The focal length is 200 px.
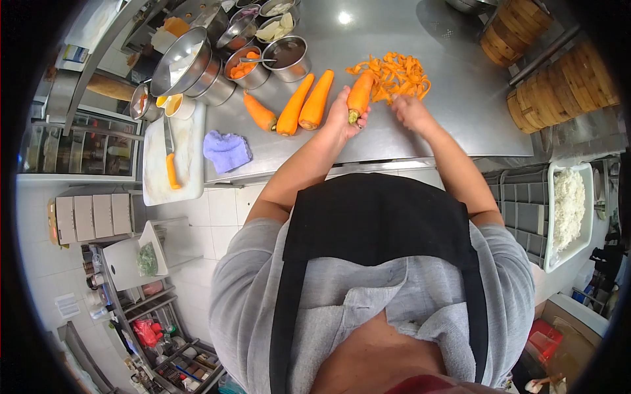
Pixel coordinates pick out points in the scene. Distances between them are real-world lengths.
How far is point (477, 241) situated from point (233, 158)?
553 mm

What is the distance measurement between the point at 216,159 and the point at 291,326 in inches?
19.66

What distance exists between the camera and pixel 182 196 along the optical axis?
54.0cm

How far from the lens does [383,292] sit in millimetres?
137

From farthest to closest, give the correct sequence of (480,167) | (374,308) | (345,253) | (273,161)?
(480,167)
(273,161)
(345,253)
(374,308)

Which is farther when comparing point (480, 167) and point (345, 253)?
point (480, 167)

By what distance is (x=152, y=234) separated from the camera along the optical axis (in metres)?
1.09

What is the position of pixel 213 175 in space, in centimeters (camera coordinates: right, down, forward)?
(-34.3, -6.9, 54.4)

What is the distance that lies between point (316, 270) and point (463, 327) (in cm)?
14.0

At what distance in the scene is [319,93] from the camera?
439 millimetres

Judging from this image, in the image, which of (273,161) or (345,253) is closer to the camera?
(345,253)

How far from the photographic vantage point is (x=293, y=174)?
0.36 m

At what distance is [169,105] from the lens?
1.600 ft

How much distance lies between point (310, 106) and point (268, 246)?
1.132 ft

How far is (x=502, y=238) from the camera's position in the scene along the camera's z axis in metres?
0.18

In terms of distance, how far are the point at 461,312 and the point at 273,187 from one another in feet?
1.10

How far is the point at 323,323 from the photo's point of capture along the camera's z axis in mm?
128

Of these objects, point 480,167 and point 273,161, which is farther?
point 480,167

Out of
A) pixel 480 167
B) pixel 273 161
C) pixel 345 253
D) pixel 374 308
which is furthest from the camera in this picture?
pixel 480 167

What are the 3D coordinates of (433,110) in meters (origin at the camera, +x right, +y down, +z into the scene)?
(0.278, -0.227, 0.430)

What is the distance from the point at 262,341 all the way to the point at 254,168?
0.45 meters

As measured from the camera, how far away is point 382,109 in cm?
46.7

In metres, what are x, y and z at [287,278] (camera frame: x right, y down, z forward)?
(-0.034, 0.072, 0.168)
